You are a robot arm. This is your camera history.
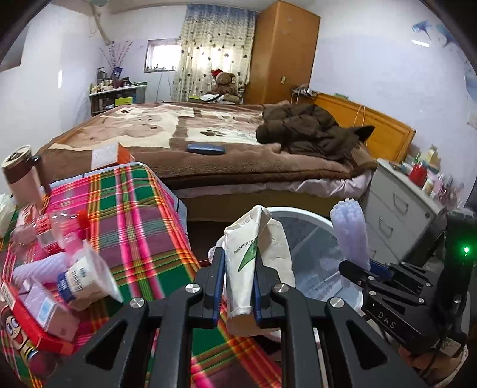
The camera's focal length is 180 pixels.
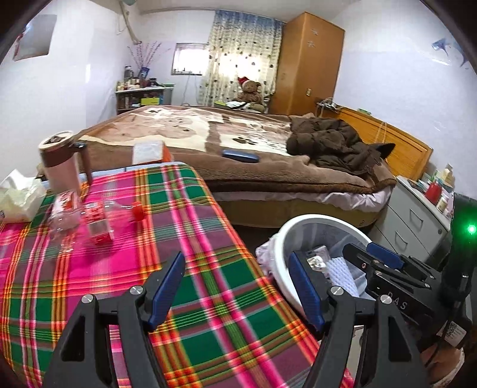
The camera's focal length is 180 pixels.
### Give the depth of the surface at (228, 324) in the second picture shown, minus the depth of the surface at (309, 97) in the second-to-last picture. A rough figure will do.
-1336 mm

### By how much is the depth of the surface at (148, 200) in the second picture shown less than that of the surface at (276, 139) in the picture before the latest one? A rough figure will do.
485 mm

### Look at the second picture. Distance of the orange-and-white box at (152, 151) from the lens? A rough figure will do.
about 434 mm

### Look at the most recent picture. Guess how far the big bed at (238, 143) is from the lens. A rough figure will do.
about 866 mm

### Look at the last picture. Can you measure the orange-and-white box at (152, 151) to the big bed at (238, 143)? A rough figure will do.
about 518 mm

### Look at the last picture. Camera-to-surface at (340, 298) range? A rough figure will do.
about 67 mm

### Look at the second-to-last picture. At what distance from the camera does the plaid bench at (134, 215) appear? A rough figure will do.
about 264 mm

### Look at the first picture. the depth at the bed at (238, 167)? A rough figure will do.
about 581 mm

